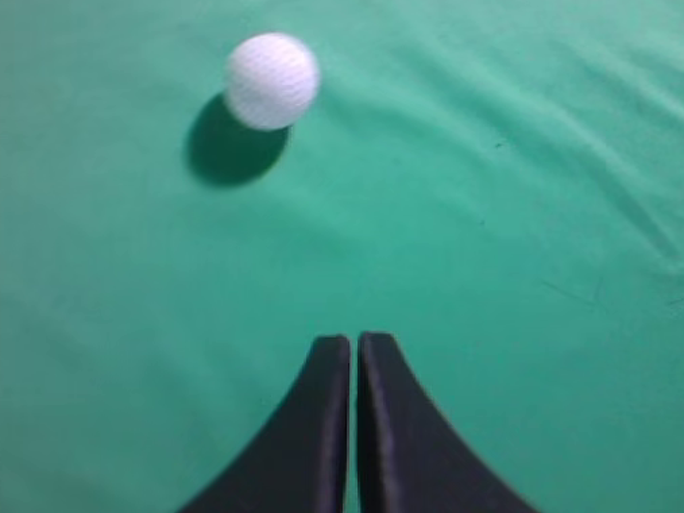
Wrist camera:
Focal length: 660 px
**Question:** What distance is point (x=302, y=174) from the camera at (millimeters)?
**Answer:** 299 millimeters

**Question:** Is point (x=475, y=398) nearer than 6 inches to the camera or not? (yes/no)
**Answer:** No

